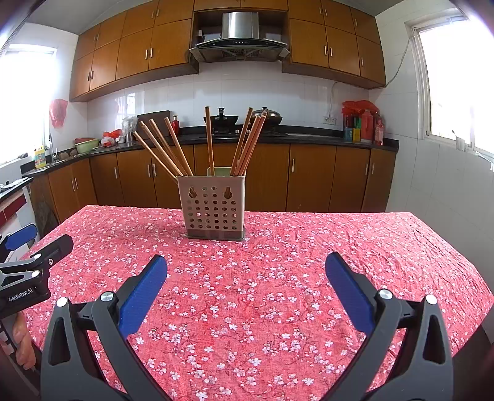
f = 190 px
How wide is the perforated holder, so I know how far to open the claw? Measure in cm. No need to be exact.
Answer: 13 centimeters.
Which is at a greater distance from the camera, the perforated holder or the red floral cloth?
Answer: The perforated holder.
